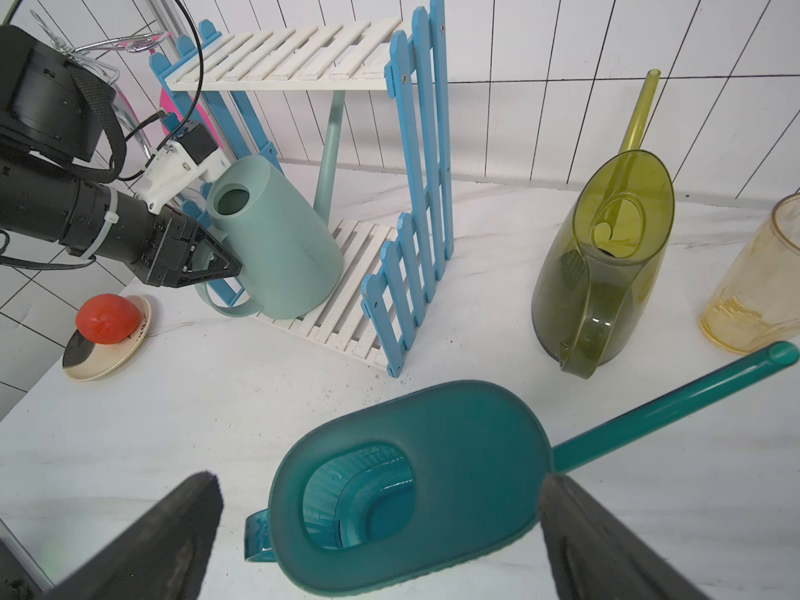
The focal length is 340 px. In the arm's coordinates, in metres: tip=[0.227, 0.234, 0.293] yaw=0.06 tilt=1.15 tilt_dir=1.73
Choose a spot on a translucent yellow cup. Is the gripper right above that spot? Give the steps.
Translucent yellow cup: pixel (751, 309)
Going straight down, the gripper lands at: (427, 537)
Error right in the picture ≈ 0.300 m
Error up in the picture ≈ 0.169 m
Picture right, in the arm's axes = (cos(yaw), sin(yaw)) = (cos(0.06), sin(0.06)) = (0.998, 0.060)
Picture up, in the arm's axes = (-sin(yaw), cos(yaw)) = (-0.060, 0.998)
Move = error right · picture right + error up · picture up = 0.300 · (0.998, 0.060) + 0.169 · (-0.060, 0.998) = (0.289, 0.187) m
Goal = tip + move = (0.227, 0.234) + (0.289, 0.187) = (0.516, 0.421) m
Length of the move = √(0.289² + 0.187²) = 0.344 m
Lined up (within 0.02 m)? 0.344 ≥ 0.02, so no
